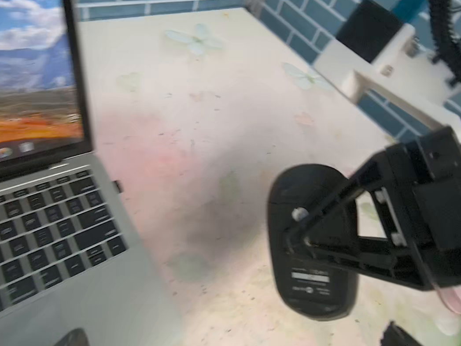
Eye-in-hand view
The black mouse located at (315, 292) lies at roughly 19 cm from the camera.
In this image, the black mouse located at (315, 292) sits on the gripper's right.
